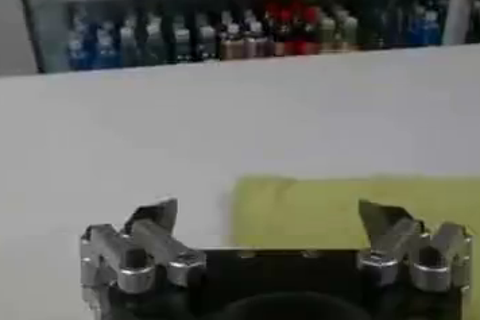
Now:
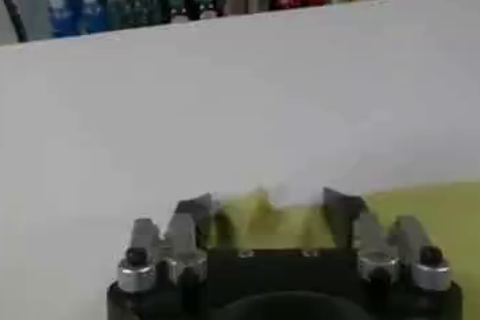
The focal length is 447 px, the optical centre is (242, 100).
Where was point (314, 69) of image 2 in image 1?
[306, 97]
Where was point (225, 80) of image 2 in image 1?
[241, 101]
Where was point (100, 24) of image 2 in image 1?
[113, 64]
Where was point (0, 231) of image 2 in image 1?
[87, 190]
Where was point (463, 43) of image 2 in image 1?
[416, 84]
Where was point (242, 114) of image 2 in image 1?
[253, 124]
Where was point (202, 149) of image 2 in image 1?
[226, 145]
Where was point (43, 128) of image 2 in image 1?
[107, 129]
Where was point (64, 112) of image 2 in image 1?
[121, 119]
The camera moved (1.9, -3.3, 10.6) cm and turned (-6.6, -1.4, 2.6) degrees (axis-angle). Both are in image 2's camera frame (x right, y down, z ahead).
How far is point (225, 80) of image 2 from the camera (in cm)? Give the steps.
Same point in image 1: (241, 101)
Lens distortion: small
With the camera's turn undone = (241, 101) rotated by (6.6, 1.4, -2.6) degrees = (251, 49)
Disparity in y = 49 - 80 = -31 px
Pixels from centre = 49 - 100 = -51 px
Depth = (focal length · move down - pixels from centre · move ahead) / disparity = (447 · (-3.3) - (-51) · 10.6) / (-31) = (-1475.1 - (-540.6)) / (-31) = -934.5 / (-31) = 30.1 cm
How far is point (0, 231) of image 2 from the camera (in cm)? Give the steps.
Same point in image 1: (87, 190)
Lens distortion: small
With the camera's turn undone = (87, 190) rotated by (6.6, 1.4, -2.6) degrees = (105, 143)
Disparity in x = 105 - 0 = 105 px
Pixels from centre = 105 - 242 = -137 px
Depth = (focal length · move right - pixels from centre · move ahead) / disparity = (447 · 1.9 - (-137) · 10.6) / 105 = (849.3 - (-1452.2)) / 105 = 2301.5 / 105 = 21.9 cm
